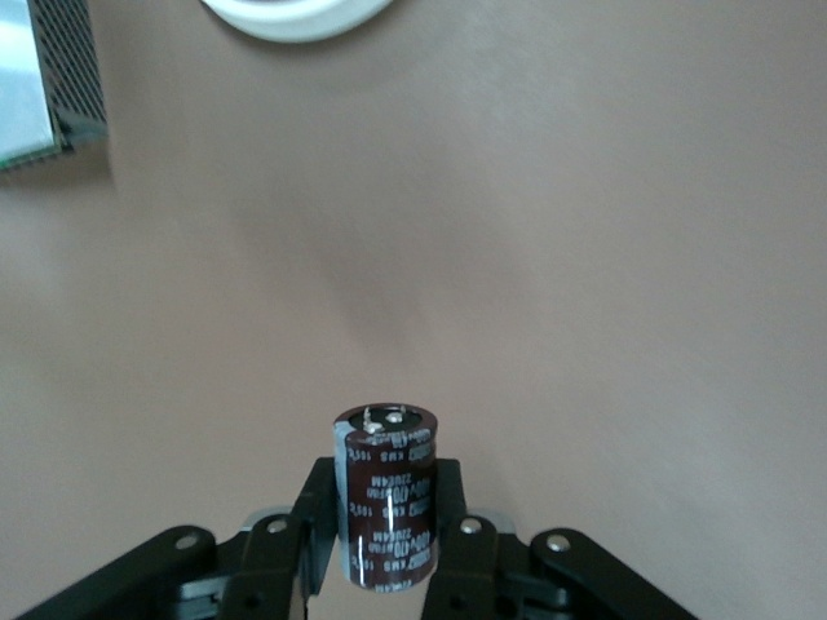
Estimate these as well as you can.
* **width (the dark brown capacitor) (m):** 0.027
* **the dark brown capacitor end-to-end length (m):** 0.052
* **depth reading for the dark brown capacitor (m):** 0.133
